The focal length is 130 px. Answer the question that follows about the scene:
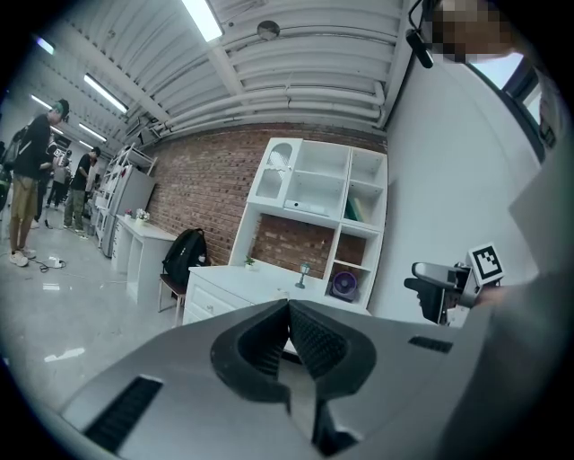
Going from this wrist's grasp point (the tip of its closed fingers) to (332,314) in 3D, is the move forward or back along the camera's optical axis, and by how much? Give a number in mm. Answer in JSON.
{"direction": "back", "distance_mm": 33}

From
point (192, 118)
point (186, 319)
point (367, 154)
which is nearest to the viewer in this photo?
point (186, 319)

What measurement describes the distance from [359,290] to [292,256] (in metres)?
0.612

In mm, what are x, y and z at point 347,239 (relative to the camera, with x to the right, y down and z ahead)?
(534, 80, 1121)

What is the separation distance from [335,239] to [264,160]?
86.0 centimetres

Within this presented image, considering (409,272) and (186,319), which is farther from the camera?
(409,272)

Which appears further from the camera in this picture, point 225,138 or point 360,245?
point 225,138

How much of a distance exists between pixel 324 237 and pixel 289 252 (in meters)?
0.340

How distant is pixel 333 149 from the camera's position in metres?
1.026

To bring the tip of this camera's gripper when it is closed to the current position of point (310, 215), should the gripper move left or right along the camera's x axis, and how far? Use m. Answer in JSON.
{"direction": "right", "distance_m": 0.161}

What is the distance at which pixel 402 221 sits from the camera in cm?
85.1

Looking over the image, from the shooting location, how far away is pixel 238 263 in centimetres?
109.2

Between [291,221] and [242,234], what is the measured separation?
0.461 metres

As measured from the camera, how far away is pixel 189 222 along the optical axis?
1.533m

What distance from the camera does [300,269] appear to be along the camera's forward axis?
46.19 inches

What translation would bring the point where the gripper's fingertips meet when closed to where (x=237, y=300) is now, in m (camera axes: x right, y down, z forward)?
(-0.222, 0.255, 0.427)

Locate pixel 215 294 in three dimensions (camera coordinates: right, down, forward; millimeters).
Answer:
(-333, 302, 564)

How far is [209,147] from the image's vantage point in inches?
68.76

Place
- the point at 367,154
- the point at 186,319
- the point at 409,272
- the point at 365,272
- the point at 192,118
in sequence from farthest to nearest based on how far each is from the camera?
the point at 192,118 → the point at 367,154 → the point at 365,272 → the point at 409,272 → the point at 186,319

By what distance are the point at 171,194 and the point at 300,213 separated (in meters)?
2.105

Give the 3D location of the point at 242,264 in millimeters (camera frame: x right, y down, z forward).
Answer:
(-392, 310, 1170)

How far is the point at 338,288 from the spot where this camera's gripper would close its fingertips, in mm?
856

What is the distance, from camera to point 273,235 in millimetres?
1275

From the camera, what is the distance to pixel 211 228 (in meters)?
1.440

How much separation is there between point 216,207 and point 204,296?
3.791 feet

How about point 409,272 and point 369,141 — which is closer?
point 409,272

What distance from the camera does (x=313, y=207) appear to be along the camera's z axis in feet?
3.009
